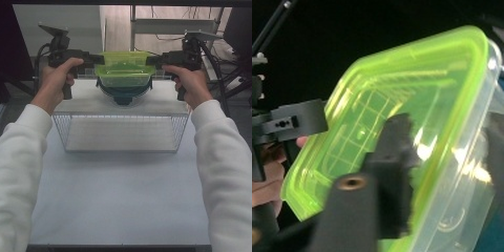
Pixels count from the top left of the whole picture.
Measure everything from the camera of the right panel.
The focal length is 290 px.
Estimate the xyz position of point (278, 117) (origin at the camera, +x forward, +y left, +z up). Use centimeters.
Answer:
(22.1, 7.0, 0.6)

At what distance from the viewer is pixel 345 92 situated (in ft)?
0.78

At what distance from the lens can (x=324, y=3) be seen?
3.939 feet

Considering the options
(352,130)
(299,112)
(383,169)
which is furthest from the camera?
(352,130)

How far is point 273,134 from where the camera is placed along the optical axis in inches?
9.08

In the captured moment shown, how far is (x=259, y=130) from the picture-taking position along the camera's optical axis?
0.744 feet

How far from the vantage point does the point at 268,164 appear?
0.871 feet

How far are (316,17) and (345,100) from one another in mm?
1067

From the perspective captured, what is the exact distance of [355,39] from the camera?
129.1cm

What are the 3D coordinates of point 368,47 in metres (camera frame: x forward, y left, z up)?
(1.323, 0.040, 0.358)

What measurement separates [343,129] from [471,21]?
4.672 feet

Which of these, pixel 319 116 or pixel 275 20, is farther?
pixel 275 20

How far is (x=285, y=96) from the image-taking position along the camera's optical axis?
3.939ft

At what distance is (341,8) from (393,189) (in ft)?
4.19

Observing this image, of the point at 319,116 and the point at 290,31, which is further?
the point at 290,31

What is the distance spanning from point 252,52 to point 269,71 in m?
0.08

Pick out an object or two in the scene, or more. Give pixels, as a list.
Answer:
- box (410, 87)
- bowl (495, 244)

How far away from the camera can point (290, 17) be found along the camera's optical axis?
115.4 cm
